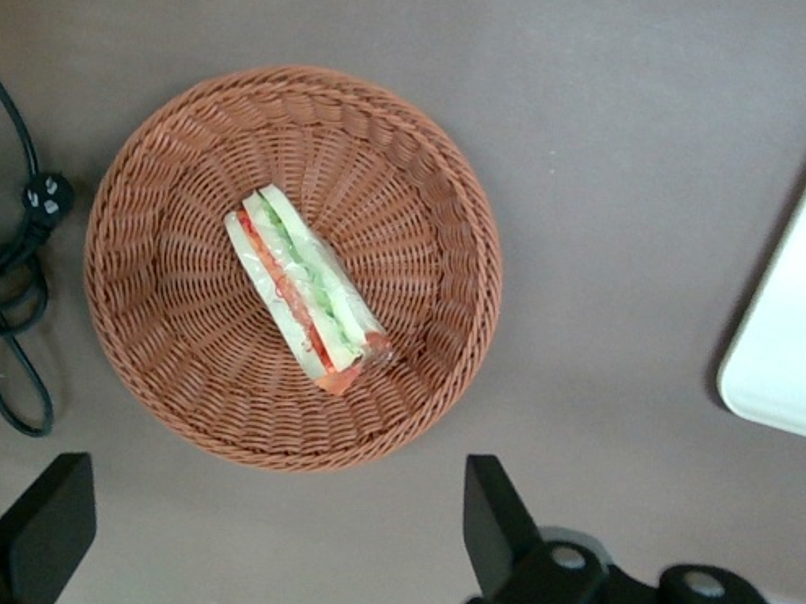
To move the round reddish-brown basket seen at (x=132, y=336) off the picture by the shortest route, should it be slid right or left? Format: JSON
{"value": "left"}
Where should a highlight box go to cover the round reddish-brown basket seen at (x=132, y=336), left or right? Format: JSON
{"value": "left"}
